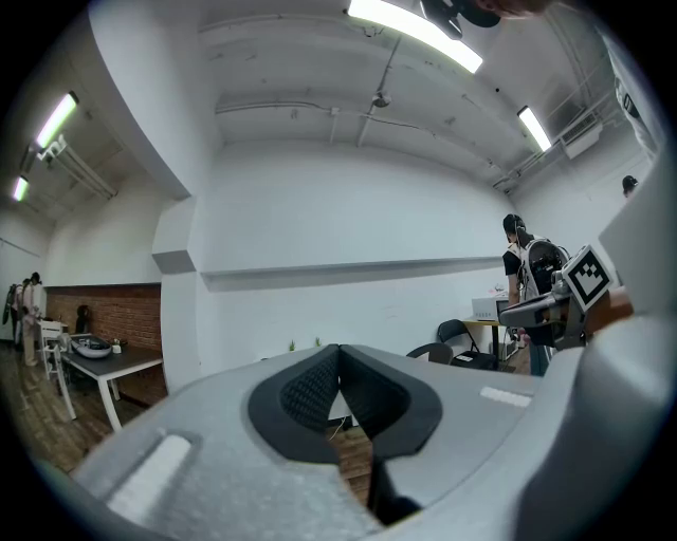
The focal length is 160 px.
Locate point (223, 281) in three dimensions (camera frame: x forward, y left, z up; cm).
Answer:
(126.9, 103.9, -12.4)

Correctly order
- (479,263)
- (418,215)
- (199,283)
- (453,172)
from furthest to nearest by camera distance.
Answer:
(453,172), (479,263), (418,215), (199,283)

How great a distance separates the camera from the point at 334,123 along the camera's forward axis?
1.431 meters

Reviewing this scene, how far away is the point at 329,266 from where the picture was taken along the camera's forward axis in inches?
56.55

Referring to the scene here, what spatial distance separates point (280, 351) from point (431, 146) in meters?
3.275

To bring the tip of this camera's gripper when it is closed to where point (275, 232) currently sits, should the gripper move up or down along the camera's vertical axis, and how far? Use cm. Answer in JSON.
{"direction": "up", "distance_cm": 35.8}

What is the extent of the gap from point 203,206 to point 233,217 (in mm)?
327

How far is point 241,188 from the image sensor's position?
1.361 m

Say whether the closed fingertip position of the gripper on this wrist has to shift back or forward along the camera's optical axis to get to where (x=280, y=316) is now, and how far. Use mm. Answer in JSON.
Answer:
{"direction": "forward", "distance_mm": 1194}

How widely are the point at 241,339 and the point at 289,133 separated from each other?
2.326 meters

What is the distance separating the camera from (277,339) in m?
1.246

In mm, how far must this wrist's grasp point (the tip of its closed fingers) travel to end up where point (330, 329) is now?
1343

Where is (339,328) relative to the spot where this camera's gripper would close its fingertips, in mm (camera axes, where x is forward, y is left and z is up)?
(1264, 0, -486)

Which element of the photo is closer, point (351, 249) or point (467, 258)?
point (351, 249)

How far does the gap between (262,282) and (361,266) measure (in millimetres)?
941

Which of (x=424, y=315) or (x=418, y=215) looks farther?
(x=418, y=215)

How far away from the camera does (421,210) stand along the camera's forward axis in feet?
5.728

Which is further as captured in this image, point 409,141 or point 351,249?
point 409,141

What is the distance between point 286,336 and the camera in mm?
1268

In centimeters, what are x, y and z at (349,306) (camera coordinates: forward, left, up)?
(144.5, -10.6, -36.1)

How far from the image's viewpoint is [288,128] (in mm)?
1507

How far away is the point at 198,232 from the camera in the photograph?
109.7 cm

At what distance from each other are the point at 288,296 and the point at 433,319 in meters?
1.557

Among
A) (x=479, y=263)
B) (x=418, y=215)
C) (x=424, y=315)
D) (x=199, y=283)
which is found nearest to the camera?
(x=199, y=283)

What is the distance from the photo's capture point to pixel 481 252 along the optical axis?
1.851 meters

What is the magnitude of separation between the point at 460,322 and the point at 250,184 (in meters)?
2.796

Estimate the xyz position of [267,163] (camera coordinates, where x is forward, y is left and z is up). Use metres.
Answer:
(1.496, 0.785, 1.163)
